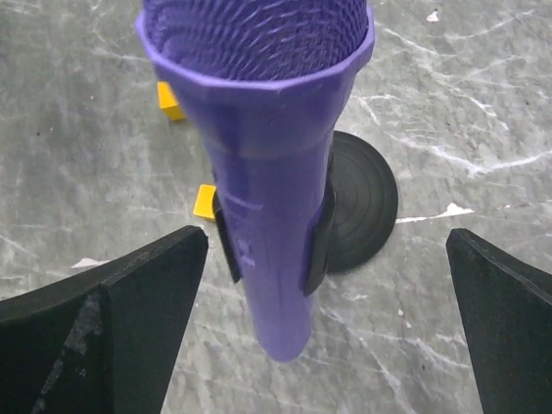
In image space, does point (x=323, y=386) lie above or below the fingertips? below
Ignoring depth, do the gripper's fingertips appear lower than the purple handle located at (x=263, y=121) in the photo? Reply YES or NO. YES
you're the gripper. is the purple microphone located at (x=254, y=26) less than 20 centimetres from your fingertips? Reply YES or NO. YES
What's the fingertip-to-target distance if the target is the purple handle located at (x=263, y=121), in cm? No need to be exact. 7 centimetres
